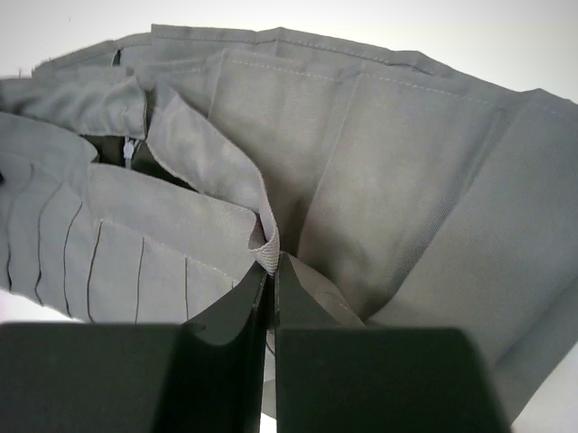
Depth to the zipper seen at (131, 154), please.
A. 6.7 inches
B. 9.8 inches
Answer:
B
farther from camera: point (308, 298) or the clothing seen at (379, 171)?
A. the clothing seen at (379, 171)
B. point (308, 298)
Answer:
A
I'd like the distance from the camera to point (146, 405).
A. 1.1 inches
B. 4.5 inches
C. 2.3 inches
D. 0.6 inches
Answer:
A
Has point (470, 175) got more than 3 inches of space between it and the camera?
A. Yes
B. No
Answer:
A
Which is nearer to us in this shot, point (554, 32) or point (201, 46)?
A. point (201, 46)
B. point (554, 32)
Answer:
B
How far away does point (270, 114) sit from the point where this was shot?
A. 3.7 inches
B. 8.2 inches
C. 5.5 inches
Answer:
B
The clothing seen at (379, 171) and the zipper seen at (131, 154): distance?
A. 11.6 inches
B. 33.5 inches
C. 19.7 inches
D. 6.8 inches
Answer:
D
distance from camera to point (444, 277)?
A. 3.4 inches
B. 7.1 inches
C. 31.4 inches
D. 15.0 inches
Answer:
B
